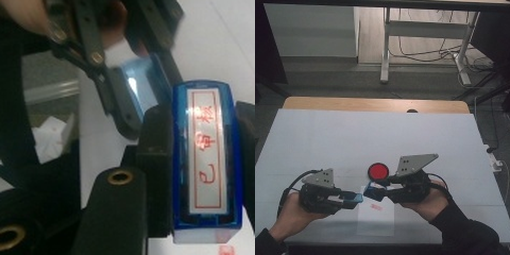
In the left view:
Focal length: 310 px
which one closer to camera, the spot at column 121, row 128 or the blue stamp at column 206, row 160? The blue stamp at column 206, row 160
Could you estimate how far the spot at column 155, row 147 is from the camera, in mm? 78 mm
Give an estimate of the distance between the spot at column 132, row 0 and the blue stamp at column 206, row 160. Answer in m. 0.143 m
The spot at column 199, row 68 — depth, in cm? 34.6 cm
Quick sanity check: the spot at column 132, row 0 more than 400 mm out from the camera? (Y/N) N
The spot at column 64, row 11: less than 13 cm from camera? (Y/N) N
